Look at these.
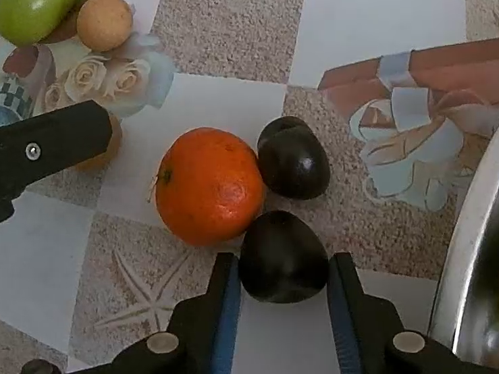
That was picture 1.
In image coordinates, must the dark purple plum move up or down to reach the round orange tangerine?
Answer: up
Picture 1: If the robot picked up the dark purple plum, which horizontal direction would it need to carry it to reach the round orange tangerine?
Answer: left
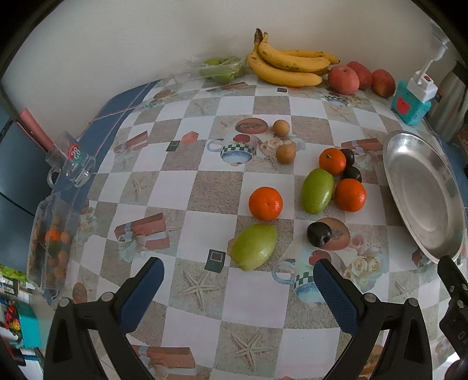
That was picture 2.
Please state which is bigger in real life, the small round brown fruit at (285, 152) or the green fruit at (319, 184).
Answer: green fruit
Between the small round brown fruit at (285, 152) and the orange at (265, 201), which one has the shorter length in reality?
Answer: small round brown fruit
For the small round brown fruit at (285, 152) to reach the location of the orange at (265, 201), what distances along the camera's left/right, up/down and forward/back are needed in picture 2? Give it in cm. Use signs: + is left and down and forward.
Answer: (3.2, 6.2, -3.3)
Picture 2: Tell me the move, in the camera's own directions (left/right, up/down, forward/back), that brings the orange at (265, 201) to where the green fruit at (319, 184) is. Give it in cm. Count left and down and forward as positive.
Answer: (-5.8, -1.9, -0.4)
